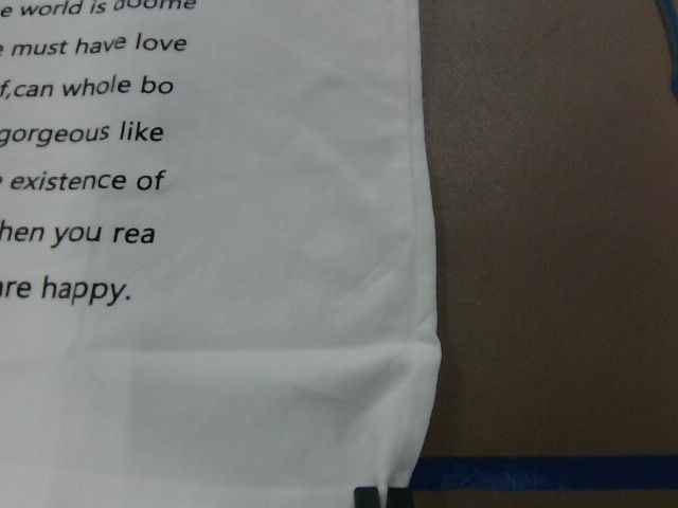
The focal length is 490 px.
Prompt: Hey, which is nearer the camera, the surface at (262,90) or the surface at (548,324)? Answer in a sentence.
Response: The surface at (262,90) and the surface at (548,324) differ in depth, and the closer of them is the surface at (548,324).

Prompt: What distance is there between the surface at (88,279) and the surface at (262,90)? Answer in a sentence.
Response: From the surface at (88,279) to the surface at (262,90) it is 4.0 inches.

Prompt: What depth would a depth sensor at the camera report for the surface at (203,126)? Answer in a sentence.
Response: In this image, the depth of the surface at (203,126) is roughly 7.9 inches.

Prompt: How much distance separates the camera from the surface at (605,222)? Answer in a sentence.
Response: The range from the camera to the surface at (605,222) is 7.0 inches.

